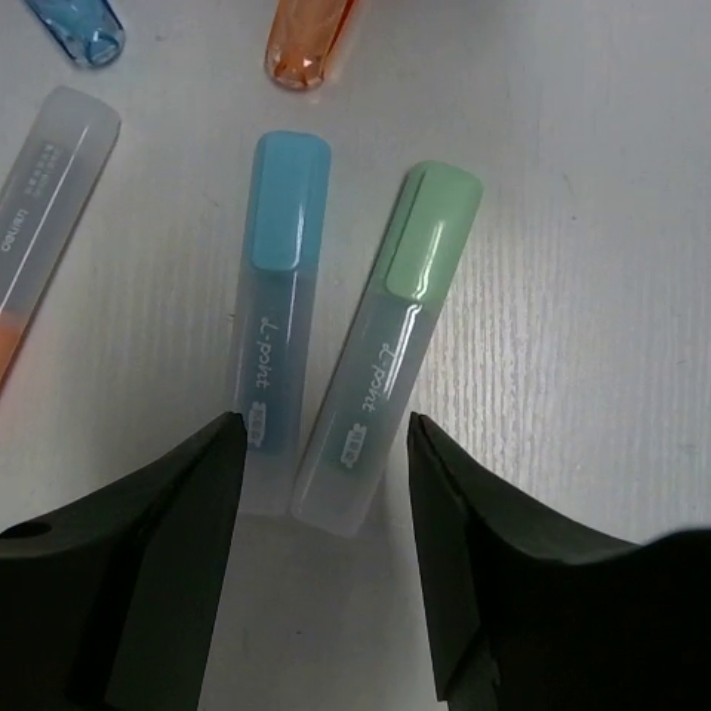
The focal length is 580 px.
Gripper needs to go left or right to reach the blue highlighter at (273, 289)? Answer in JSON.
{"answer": "left"}
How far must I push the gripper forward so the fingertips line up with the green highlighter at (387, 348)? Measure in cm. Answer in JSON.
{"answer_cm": 3.5}
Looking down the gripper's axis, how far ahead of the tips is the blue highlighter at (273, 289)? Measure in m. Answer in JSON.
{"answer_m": 0.044}
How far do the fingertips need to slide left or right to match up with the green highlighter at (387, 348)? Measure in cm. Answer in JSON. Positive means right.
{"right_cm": 1.8}
